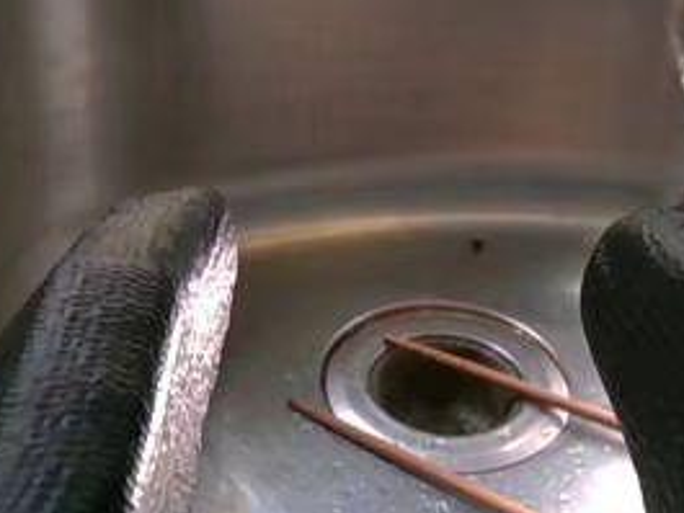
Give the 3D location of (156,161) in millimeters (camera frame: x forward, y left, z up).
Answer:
(506, 89, 46)

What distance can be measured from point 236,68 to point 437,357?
16.9 cm

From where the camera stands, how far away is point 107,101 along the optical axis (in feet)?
1.55

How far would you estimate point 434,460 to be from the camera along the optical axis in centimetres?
43.1

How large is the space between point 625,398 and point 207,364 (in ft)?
0.12

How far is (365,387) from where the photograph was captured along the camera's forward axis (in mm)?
467

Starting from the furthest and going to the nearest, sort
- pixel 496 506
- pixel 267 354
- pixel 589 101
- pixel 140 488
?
pixel 589 101
pixel 267 354
pixel 496 506
pixel 140 488

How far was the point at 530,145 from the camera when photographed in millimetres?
556

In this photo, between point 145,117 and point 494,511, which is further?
point 145,117

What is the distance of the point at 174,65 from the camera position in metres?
0.49

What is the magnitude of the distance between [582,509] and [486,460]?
0.04 meters

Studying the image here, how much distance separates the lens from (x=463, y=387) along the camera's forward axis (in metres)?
0.47

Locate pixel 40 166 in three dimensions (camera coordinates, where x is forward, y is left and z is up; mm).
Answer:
(446, 128, 38)

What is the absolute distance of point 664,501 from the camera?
0.09 meters

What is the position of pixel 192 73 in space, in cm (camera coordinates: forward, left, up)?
(50.0, 7.1, 8.8)

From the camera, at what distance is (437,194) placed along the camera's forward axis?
1.820ft

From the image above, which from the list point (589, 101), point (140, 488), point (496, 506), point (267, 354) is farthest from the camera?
point (589, 101)

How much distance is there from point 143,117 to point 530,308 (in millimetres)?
206

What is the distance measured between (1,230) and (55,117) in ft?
0.18

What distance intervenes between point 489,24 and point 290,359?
0.20m

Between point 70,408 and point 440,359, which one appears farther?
point 440,359

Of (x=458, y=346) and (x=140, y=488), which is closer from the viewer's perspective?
(x=140, y=488)

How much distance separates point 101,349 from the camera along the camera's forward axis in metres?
0.07
